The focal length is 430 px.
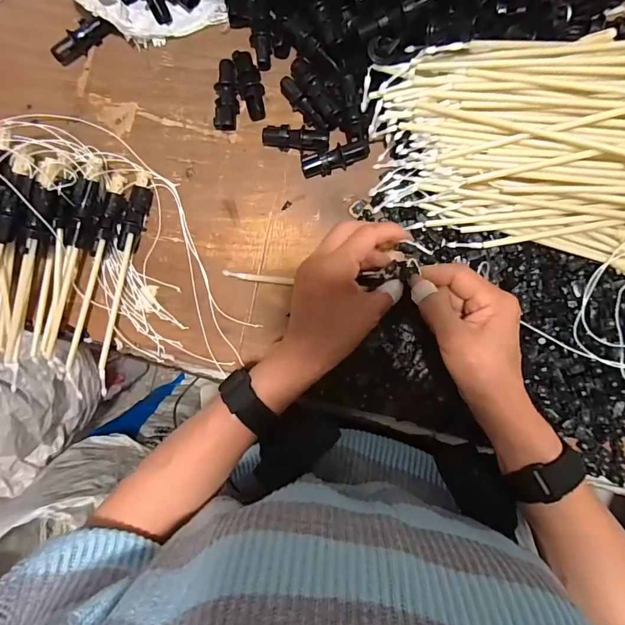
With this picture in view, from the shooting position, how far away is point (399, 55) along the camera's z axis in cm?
37.4

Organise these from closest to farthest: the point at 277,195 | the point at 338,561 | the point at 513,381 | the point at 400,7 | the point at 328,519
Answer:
the point at 338,561 < the point at 328,519 < the point at 513,381 < the point at 400,7 < the point at 277,195

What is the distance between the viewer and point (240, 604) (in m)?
0.201

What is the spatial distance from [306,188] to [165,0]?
0.250 metres

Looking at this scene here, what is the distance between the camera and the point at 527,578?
0.243 metres

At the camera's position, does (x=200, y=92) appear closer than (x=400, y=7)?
No

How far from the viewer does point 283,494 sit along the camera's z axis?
0.277m

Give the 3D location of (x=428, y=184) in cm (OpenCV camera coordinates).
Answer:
(10.7, -12.0, 39.2)

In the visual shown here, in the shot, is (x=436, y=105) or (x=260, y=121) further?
(x=260, y=121)

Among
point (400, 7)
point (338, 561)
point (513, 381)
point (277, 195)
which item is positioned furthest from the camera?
point (277, 195)

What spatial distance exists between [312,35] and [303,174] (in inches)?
5.08

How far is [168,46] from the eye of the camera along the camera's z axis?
1.407 feet

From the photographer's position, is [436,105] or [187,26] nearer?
[436,105]

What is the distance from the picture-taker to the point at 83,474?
2.070ft

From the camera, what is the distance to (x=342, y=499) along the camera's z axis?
28.4 cm

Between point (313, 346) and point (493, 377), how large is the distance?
12.7cm

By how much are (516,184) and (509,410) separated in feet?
0.641

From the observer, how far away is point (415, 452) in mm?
405

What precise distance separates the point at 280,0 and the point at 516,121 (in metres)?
0.266

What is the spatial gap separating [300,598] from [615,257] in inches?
14.58

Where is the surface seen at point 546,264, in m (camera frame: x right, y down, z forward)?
(0.216, -0.045, 0.401)

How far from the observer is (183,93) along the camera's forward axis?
0.429 meters

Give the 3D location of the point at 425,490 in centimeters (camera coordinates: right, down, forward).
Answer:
(9.4, 14.8, 37.4)
